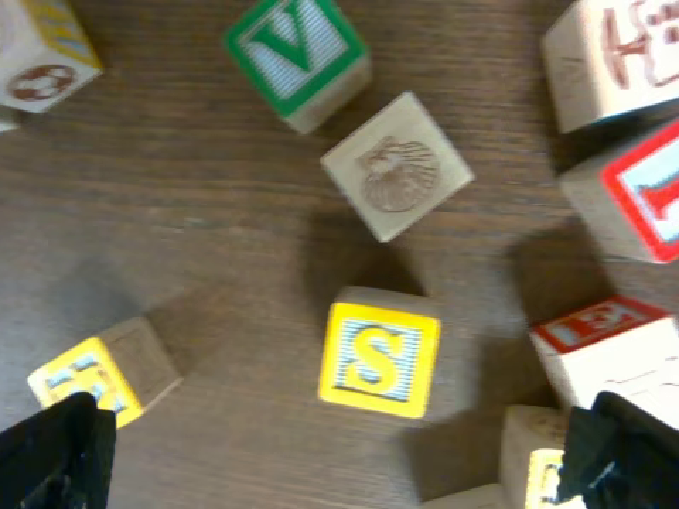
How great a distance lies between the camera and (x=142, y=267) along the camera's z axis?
0.17m

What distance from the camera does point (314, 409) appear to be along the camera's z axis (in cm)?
17.1

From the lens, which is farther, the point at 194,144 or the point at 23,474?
the point at 194,144

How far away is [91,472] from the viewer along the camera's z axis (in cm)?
8.5

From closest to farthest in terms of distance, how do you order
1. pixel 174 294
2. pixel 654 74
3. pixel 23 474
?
pixel 23 474 < pixel 654 74 < pixel 174 294

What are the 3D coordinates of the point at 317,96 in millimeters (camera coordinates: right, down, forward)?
(-6, -45, 132)

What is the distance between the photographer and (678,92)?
12.1 centimetres

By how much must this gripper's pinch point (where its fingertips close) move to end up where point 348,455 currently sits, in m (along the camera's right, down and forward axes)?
(0.008, 0.041, 0.077)

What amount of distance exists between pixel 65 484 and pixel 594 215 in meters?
0.15

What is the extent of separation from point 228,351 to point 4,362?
0.321 ft

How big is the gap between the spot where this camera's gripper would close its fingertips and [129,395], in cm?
8.1

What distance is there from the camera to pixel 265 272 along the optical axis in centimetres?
16.8

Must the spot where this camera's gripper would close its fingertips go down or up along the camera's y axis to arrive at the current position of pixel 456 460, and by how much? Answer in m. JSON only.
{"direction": "down", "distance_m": 0.040}

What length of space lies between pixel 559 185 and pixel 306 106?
8.7 cm

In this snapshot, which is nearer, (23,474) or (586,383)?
(23,474)

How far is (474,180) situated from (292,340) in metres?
0.09

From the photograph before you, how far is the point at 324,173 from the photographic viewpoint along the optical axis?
16.3 cm

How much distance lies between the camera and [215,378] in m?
0.17

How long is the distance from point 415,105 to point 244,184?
6.9 centimetres

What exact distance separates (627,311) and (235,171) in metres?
0.14

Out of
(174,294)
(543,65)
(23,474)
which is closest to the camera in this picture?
(23,474)

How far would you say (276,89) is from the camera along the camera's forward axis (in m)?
0.13

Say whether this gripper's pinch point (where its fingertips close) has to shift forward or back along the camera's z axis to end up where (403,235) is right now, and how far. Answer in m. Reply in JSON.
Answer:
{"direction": "forward", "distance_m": 0.067}

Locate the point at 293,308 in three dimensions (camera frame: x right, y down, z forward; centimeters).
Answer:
(-1.7, 2.0, 16.8)

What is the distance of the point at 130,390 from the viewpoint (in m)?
0.14

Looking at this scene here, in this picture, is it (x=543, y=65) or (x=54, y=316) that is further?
(x=54, y=316)

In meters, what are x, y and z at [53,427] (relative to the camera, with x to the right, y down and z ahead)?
(-0.047, 0.028, 0.072)
